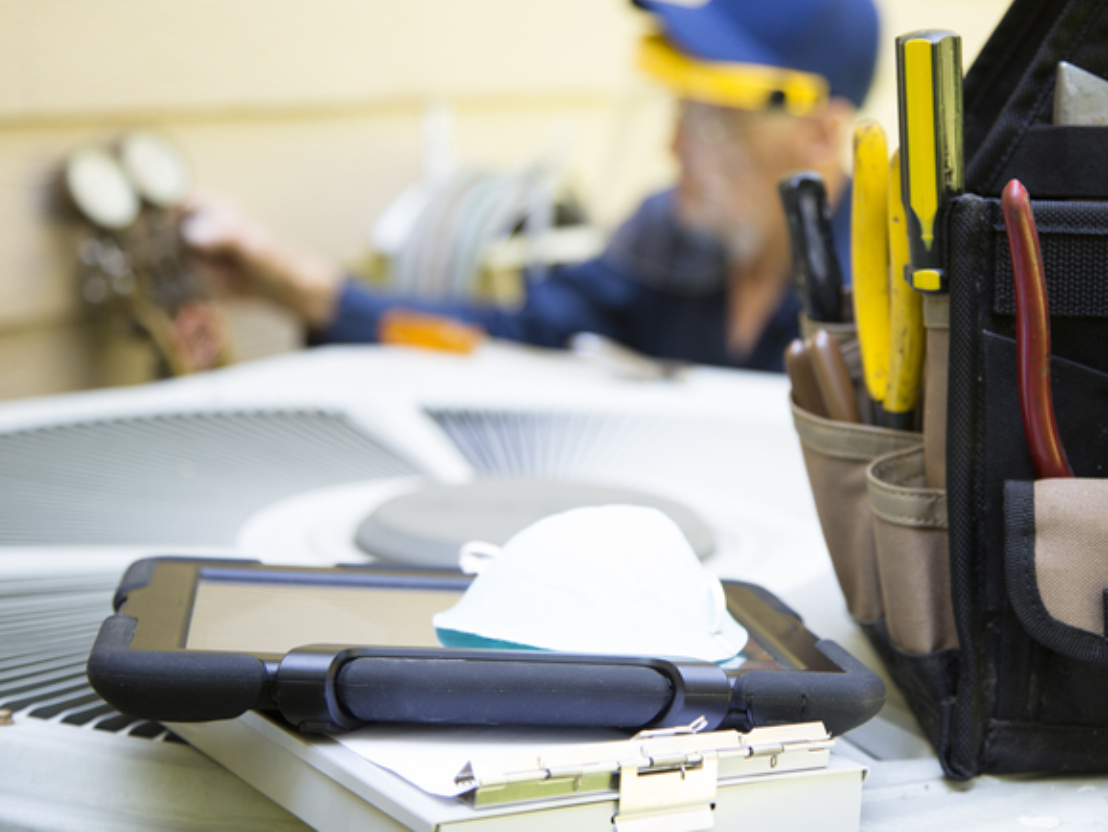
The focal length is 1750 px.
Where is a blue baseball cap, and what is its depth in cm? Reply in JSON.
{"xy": [783, 20], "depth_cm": 164.7}
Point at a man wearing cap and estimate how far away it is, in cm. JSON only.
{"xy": [691, 231], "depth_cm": 171.9}
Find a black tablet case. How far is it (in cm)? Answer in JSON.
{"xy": [468, 673], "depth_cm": 61.0}
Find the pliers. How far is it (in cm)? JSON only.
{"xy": [1041, 334], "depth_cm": 65.9}
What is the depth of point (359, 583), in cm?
74.0
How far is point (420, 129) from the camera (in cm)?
194.6
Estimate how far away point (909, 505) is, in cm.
69.9
